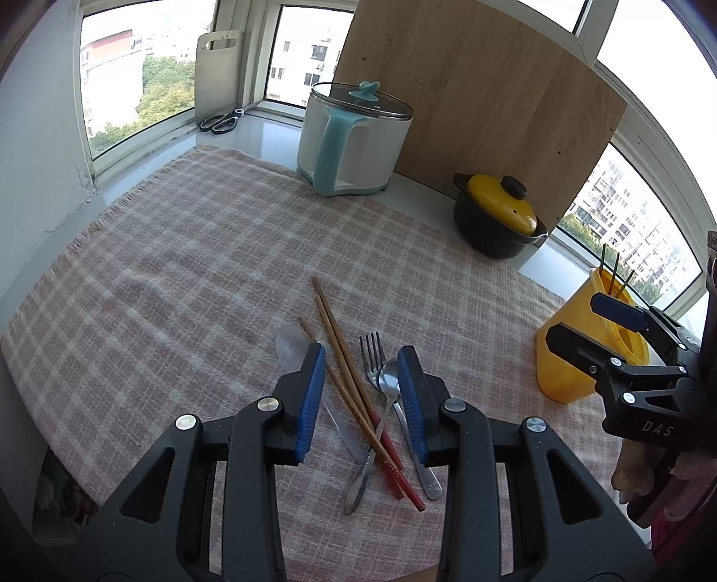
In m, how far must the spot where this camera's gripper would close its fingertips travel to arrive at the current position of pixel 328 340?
0.146

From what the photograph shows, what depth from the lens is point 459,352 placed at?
0.988ft

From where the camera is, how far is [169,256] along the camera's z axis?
0.273m

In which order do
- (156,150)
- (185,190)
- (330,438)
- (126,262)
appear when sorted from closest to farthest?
(330,438) → (126,262) → (185,190) → (156,150)

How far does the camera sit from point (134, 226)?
0.283 meters

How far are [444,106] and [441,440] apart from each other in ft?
1.726

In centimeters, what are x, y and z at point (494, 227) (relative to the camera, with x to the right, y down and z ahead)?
(20.5, -8.4, 37.9)

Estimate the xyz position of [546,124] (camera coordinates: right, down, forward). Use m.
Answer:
(0.349, -0.295, 0.364)

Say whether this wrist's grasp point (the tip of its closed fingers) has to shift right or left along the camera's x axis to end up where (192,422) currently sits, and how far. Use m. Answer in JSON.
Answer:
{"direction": "left", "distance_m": 0.049}

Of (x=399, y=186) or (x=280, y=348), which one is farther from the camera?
(x=399, y=186)

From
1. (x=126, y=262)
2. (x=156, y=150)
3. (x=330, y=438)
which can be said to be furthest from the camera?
(x=156, y=150)

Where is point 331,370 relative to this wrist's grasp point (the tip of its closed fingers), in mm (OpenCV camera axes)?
(-25, 47, 117)

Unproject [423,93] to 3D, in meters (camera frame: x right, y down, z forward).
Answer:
(0.117, -0.348, 0.412)

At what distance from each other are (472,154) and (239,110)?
55.3 cm

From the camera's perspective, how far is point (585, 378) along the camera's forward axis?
9.12 inches

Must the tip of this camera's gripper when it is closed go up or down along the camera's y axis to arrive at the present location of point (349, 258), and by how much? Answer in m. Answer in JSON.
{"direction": "up", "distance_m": 0.066}

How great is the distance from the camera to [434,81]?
39.1 centimetres

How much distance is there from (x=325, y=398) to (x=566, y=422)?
1.095 ft

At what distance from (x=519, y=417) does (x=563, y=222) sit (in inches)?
22.23

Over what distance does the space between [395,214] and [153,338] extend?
37.8 cm

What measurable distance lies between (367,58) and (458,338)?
0.505 m

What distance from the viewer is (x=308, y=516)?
162 mm

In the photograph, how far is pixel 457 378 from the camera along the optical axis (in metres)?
0.279

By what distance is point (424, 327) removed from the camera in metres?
0.310

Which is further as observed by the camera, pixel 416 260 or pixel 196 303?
pixel 416 260

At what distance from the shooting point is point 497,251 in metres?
0.414
